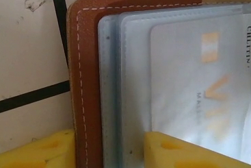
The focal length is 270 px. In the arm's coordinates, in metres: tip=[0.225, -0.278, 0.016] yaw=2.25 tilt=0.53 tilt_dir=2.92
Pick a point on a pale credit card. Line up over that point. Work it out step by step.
Pale credit card: pixel (206, 77)
Going straight down, the gripper lands at: (110, 144)
Gap right in the image ≈ 0.038 m
Gap up in the image ≈ 0.020 m
Image right, in the arm's axes = (cos(yaw), sin(yaw)) = (cos(2.25), sin(2.25)) = (-0.628, 0.778)
Image up, in the arm's axes = (-sin(yaw), cos(yaw)) = (-0.778, -0.628)
Move = gap right * image right + gap up * image up = 0.038 * (-0.628, 0.778) + 0.020 * (-0.778, -0.628) = (-0.039, 0.017) m
New position = tip + move = (0.225, -0.278) + (-0.039, 0.017) = (0.186, -0.261) m
Distance to move = sqrt((-0.039)^2 + 0.017^2) = 0.043 m
Lined up to begin with (within 0.02 m)? 0.043 >= 0.02, so no
